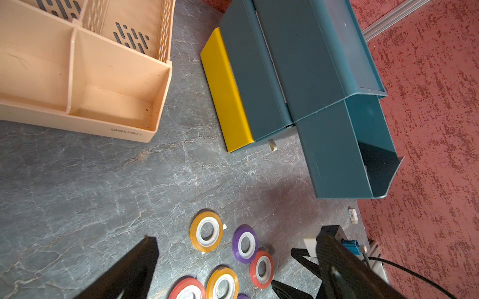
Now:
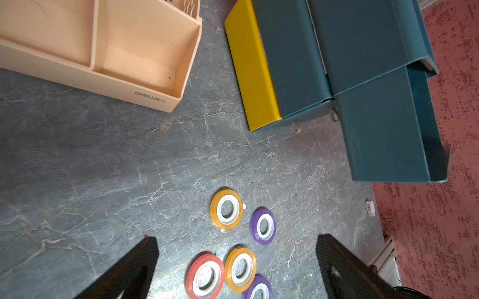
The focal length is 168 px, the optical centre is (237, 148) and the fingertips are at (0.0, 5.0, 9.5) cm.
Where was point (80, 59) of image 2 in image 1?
[58, 103]
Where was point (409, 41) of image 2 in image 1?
[343, 80]
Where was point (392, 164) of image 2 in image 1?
[344, 182]
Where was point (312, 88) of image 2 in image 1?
[276, 116]
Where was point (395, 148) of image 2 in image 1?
[344, 169]
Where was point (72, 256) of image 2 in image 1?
[46, 295]
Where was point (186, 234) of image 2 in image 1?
[166, 260]
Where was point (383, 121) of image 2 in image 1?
[333, 145]
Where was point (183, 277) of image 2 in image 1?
out of view
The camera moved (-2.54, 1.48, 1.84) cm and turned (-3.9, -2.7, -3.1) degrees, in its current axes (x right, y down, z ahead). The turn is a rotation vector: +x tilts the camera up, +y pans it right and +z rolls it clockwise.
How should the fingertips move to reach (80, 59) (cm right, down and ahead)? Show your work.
In image 1: (58, 103)
Lens distortion: small, but non-square pixels can throw off triangulation
Depth ≈ 16.0 cm
Right of the camera ≈ -15.0 cm
Down from the camera ≈ -8.0 cm
From the fingertips = (right, down, depth) - fingertips = (-15.0, -8.0, 16.0) - (0.0, 5.0, 9.5) = (-15.0, -13.0, 6.5) cm
If I closed now, would that point be between the fingertips? no
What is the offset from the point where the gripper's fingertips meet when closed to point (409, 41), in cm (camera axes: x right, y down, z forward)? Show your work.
In image 1: (343, 80)
Lens distortion: small
With the camera's turn undone = (343, 80) rotated by (3.9, 2.7, 3.1) degrees = (362, 70)
Parallax in x = 362 - 409 = -47 px
Pixels from centre = 362 - 237 = 125 px
Depth = (focal length · move right - pixels from centre · move ahead) / parallax = (168 · (-2.54) - 125 · 1.84) / (-47) = (-426.72 - 230) / (-47) = -656.72 / (-47) = 14.0 cm
Right of the camera ≈ 14.4 cm
Down from the camera ≈ -8.4 cm
From the fingertips = (right, down, depth) - fingertips = (14.4, -8.4, 14.0) - (0.0, 5.0, 9.5) = (14.4, -13.4, 4.5) cm
If I closed now, would that point be between the fingertips? no
